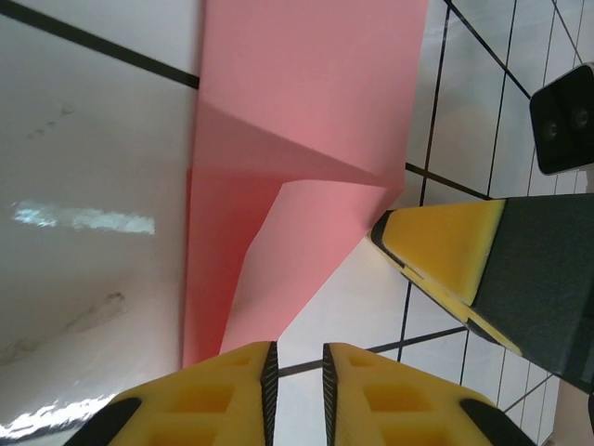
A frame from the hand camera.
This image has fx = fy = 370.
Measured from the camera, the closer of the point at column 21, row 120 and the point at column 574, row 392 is the point at column 21, row 120.
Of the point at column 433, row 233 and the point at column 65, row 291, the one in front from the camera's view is the point at column 65, row 291.
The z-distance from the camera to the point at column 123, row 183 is 10 cm.
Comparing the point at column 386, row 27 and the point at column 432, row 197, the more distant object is the point at column 432, row 197.
